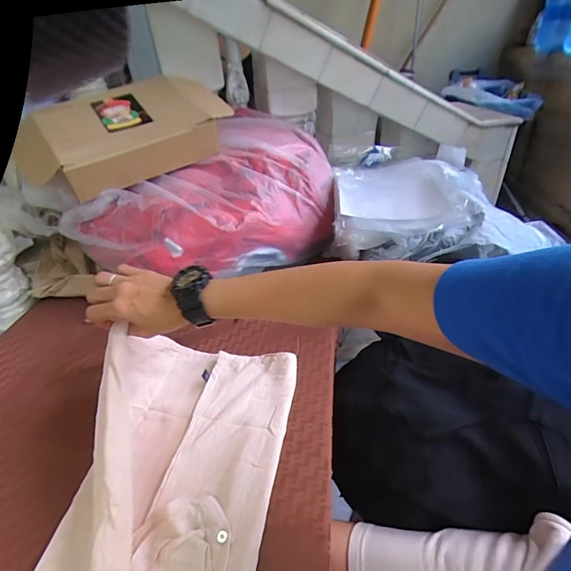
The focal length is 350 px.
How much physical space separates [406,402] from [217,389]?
0.291 m

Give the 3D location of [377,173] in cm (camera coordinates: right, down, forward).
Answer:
(22.3, -27.2, 85.9)

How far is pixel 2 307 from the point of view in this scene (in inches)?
27.93

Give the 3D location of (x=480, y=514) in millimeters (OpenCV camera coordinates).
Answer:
(259, 304, 468)

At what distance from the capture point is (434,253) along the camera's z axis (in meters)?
0.678

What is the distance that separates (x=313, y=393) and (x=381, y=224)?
0.322 m

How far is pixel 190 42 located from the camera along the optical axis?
71.3 cm

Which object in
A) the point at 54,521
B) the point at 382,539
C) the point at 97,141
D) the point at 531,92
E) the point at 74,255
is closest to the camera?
the point at 54,521

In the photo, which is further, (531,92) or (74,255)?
(531,92)

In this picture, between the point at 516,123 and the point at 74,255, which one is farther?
the point at 516,123

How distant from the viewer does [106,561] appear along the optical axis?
0.340m

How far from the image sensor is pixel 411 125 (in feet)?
3.152

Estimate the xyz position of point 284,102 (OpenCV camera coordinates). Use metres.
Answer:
(-0.002, -0.465, 0.899)

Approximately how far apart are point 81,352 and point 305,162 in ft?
1.783

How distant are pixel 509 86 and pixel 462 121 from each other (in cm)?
156.6

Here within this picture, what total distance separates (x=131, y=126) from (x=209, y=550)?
643 millimetres

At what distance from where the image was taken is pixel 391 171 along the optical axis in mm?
860

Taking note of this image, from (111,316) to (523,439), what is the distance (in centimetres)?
56.0

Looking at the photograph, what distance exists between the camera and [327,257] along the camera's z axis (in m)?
0.792

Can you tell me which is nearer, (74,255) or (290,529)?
(290,529)

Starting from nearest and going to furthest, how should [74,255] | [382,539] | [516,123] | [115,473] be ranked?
1. [115,473]
2. [382,539]
3. [74,255]
4. [516,123]

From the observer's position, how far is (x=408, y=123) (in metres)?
0.944

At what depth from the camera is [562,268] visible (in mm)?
210
